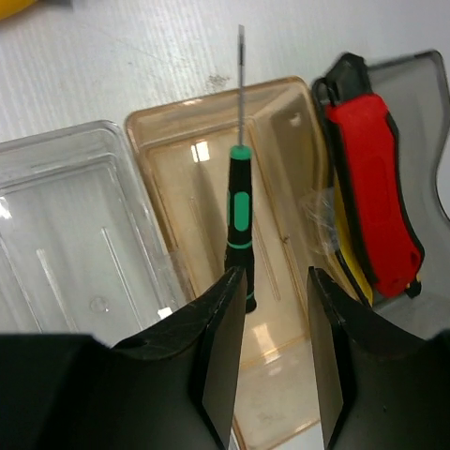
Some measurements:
(1) Put a dot at the midpoint of the green-black screwdriver at [238, 211] and the red-handled cutter at [377, 178]: is the red-handled cutter at [377, 178] to the dot's left or right?
Solution: Right
(2) If a tool sweeps the red-handled cutter at [377, 178] leftward in the camera image, does the red-handled cutter at [377, 178] get closer to the green-black screwdriver at [238, 211]?
Solution: Yes
